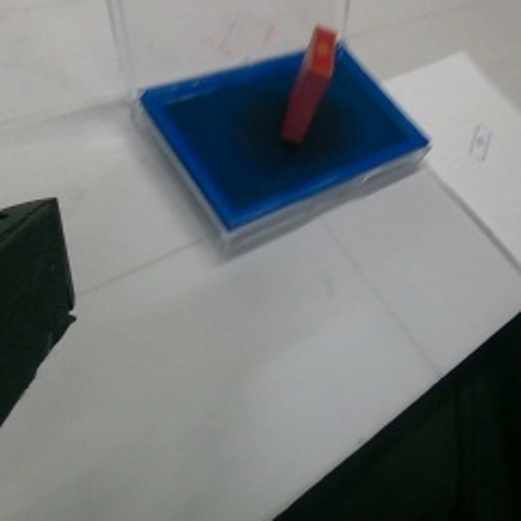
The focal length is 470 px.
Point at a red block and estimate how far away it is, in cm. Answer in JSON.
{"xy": [315, 74], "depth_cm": 19.7}
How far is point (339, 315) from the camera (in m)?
0.209
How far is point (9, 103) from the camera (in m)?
0.218
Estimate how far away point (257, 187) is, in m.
0.213
